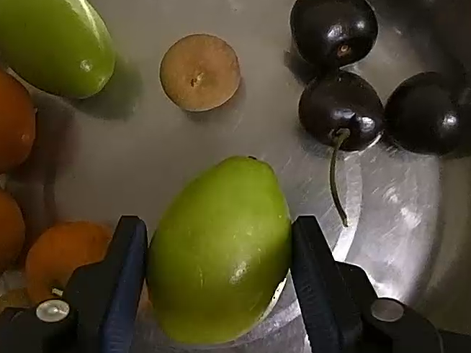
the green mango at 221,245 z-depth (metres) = 0.104
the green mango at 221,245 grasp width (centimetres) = 3.6
